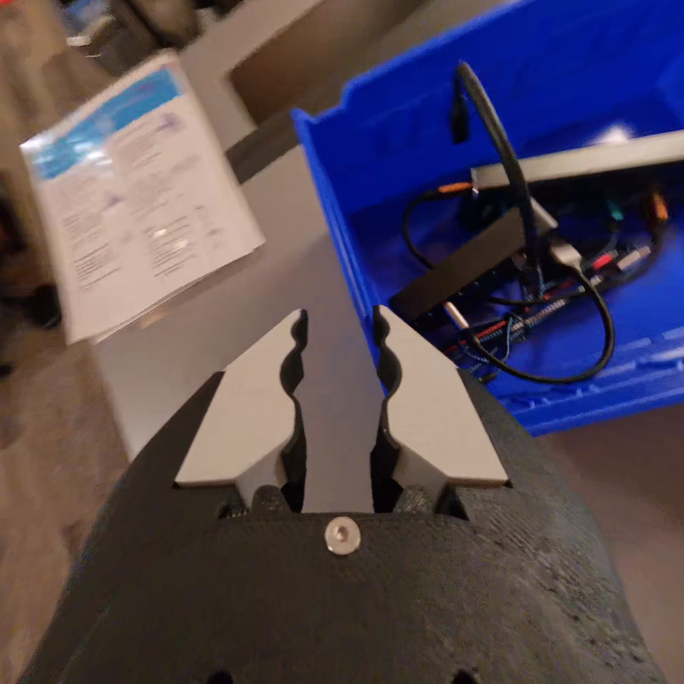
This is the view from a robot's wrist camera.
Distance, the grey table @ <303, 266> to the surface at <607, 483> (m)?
0.293 metres
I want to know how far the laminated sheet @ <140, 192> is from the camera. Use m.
0.319 metres
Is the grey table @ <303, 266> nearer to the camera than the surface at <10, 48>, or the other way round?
the grey table @ <303, 266>
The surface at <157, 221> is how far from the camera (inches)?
12.2 inches
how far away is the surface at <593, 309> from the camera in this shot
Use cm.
19.9 centimetres
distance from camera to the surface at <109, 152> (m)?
0.335 metres
